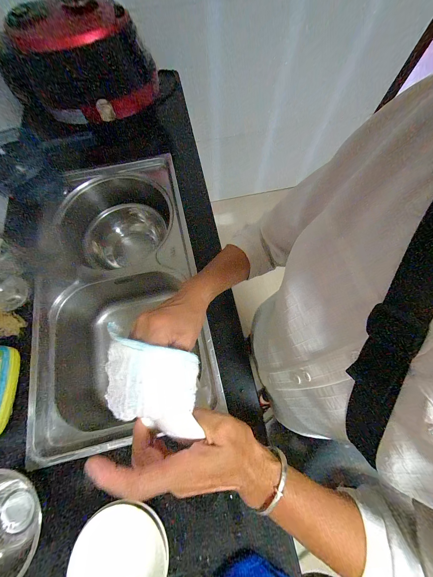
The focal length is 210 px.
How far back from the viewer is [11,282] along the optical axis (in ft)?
1.65

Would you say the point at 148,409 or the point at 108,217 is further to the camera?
the point at 108,217

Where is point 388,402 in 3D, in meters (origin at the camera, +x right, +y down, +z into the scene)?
(0.140, 0.093, 0.172)

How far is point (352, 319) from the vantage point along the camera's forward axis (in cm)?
19.7

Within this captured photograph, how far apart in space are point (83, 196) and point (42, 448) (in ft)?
2.15

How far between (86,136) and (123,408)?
0.66 m

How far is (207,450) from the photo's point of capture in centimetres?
17.7

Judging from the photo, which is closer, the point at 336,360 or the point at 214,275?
the point at 336,360

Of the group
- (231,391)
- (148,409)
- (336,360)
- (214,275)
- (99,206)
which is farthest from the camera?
(99,206)

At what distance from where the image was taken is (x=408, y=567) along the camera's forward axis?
18.1 centimetres

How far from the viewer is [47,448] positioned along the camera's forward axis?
42.0 centimetres

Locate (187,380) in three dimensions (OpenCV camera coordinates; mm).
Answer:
(-27, 86, 196)

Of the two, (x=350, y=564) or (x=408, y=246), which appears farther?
(x=350, y=564)

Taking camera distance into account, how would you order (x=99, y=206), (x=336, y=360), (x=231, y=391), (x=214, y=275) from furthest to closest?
1. (x=99, y=206)
2. (x=231, y=391)
3. (x=214, y=275)
4. (x=336, y=360)

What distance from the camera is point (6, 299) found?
0.50 metres

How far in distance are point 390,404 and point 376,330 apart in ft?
0.20

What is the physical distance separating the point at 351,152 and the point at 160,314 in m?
0.25

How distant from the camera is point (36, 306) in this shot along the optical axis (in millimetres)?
511

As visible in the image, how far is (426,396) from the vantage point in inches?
5.66

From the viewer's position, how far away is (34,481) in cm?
38.6

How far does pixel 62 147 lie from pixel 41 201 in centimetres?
16.9

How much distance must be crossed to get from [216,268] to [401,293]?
0.20 meters

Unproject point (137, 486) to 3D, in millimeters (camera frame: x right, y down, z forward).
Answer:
(-57, 143, 152)
